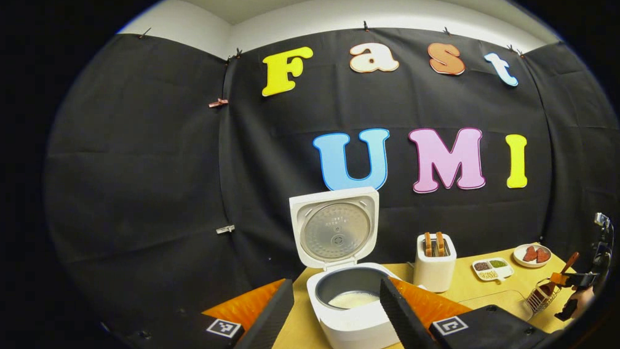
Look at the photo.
Tell me how far into the scene the spot at pixel (182, 156) sits, measured from the camera.
A. 48.6 centimeters B. 74.4 centimeters
-> B
Say whether the spot at pixel (252, 165) is located less than 200 centimeters from the camera that shot this.
A. No B. Yes
-> B
Looking at this photo, what's the depth of the spot at pixel (404, 111)?
A. 21.2 centimeters B. 140.1 centimeters C. 74.6 centimeters D. 39.7 centimeters
-> C
Distance of the spot at pixel (500, 199) from the lens?
A. 81.9 centimeters B. 56.1 centimeters
-> B
Would the spot at pixel (262, 276) be farther from the viewpoint than the spot at pixel (429, 175)?
A. Yes B. No
-> A
